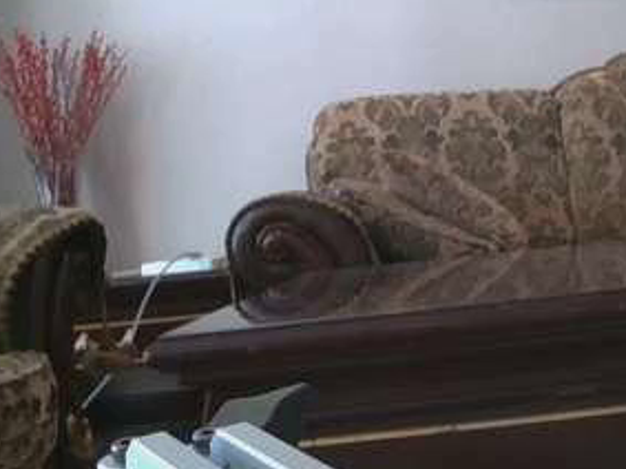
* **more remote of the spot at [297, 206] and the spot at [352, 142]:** spot at [352, 142]
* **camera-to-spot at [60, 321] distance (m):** 1.50
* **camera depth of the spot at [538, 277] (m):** 0.83
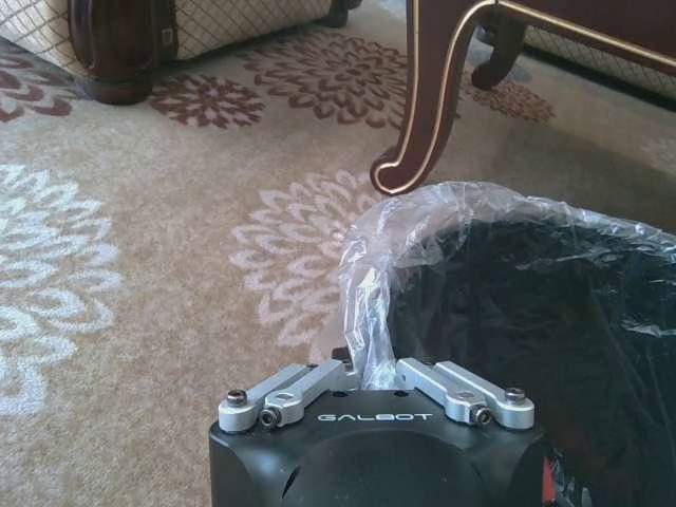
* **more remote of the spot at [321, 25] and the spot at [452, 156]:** spot at [321, 25]
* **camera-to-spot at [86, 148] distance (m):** 0.62
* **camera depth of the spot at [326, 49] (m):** 1.13
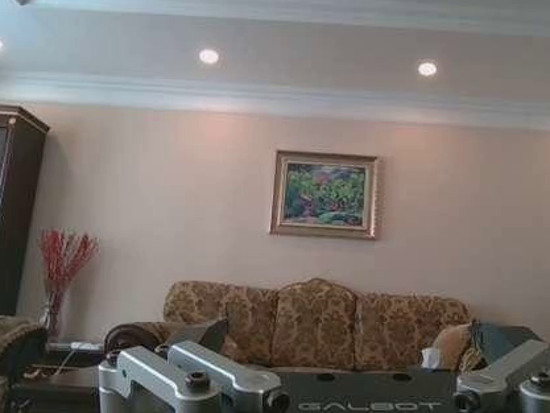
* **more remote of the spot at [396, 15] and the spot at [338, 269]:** spot at [338, 269]
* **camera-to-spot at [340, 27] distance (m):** 3.13
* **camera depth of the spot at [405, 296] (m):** 3.39
